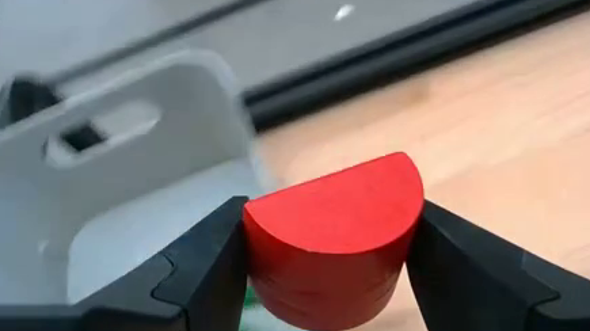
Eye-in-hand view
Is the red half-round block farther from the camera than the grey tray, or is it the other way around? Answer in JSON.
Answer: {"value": "grey tray"}
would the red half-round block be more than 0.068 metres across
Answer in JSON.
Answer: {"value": false}
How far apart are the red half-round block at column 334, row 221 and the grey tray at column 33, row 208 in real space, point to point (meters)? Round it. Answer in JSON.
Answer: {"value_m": 0.19}
